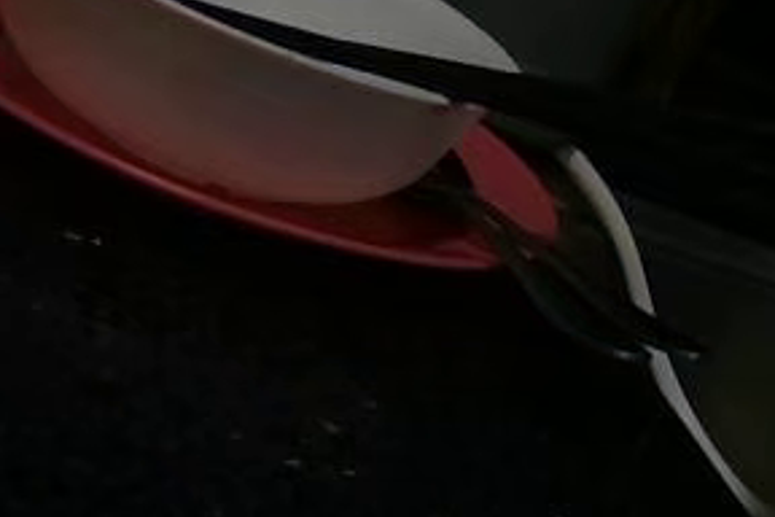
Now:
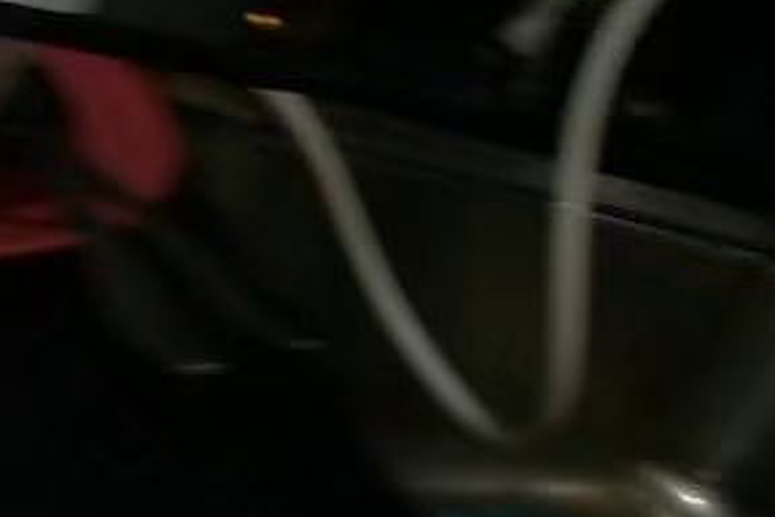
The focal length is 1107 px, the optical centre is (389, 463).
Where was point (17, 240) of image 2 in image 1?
[446, 257]
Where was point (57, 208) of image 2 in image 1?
[470, 240]
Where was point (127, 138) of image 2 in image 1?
[514, 197]
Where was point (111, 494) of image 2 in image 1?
[513, 443]
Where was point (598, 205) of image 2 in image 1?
out of view
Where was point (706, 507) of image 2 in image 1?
out of view
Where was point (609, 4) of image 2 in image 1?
out of view
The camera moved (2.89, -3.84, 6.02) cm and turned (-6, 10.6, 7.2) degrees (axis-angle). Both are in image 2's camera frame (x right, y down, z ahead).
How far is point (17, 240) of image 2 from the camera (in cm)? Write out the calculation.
Same point in image 1: (446, 257)
Lens distortion: small
Without the rotation = (446, 257) rotated by (6, -10.6, -7.2) degrees = (205, 139)
Disparity in x = 205 − 17 = 188 px
Pixels from centre = 205 − 389 = -184 px
Depth = (focal length × move right − pixels from centre × move ahead) / disparity = (1107 × 2.89 − (-184) × 6.02) / 188 = (3199.23 − (-1107.68)) / 188 = 4306.91 / 188 = 22.9 cm
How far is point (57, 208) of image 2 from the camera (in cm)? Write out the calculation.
Same point in image 1: (470, 240)
Lens distortion: small
Without the rotation = (470, 240) rotated by (6, -10.6, -7.2) degrees = (227, 119)
Disparity in x = 227 − 57 = 170 px
Pixels from centre = 227 − 389 = -162 px
Depth = (focal length × move right − pixels from centre × move ahead) / disparity = (1107 × 2.89 − (-162) × 6.02) / 170 = (3199.23 − (-975.24)) / 170 = 4174.47 / 170 = 24.6 cm
